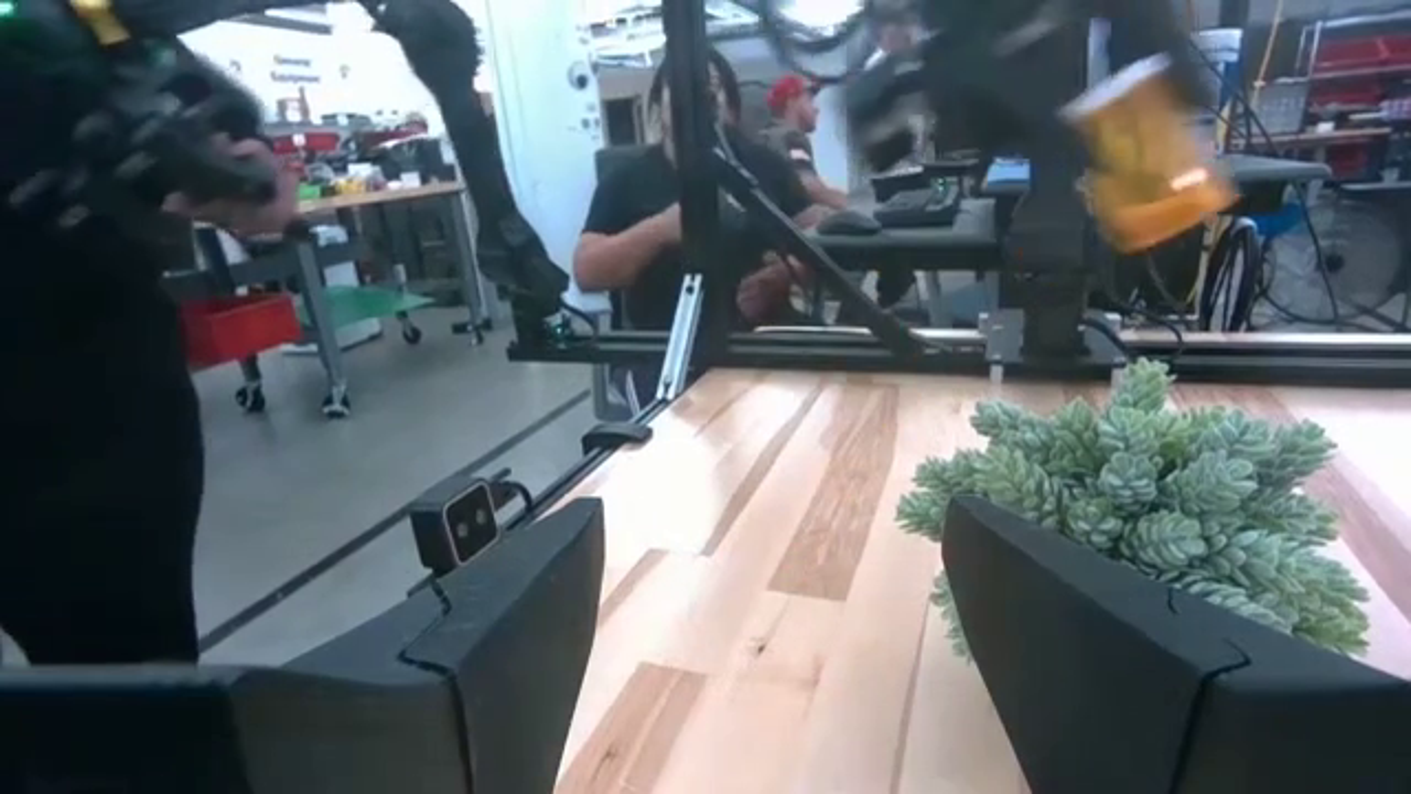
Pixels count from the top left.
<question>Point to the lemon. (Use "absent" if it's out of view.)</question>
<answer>absent</answer>
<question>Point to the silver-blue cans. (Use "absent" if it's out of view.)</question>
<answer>absent</answer>
